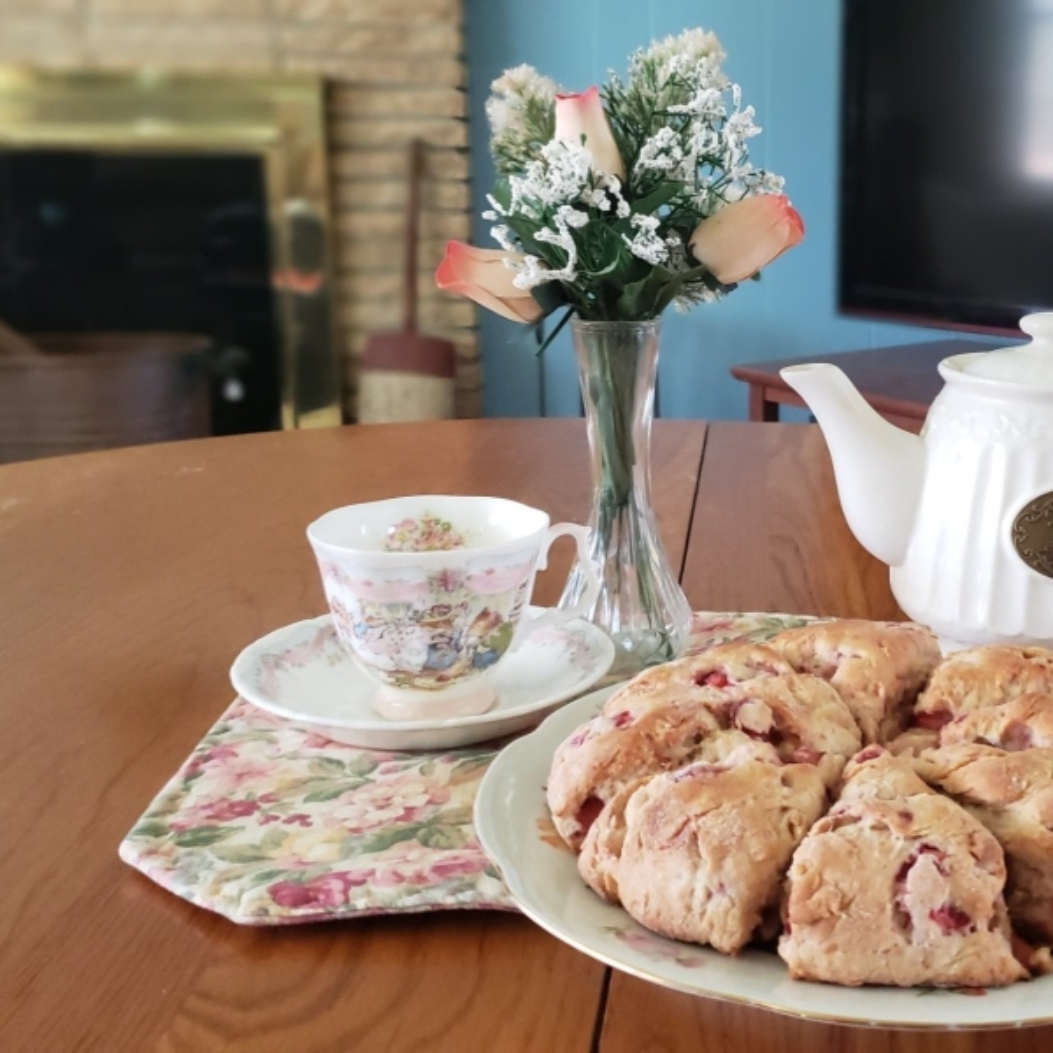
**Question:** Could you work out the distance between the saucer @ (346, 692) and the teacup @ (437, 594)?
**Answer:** Approximately 71 millimetres

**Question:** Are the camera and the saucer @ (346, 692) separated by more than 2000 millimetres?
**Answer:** Nope

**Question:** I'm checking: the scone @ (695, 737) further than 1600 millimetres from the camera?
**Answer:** Nope

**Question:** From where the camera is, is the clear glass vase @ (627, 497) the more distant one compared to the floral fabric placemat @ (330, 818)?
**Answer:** Yep

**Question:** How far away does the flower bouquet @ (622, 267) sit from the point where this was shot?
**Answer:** Approximately 783 millimetres

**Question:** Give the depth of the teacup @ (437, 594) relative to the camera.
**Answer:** Approximately 767 millimetres

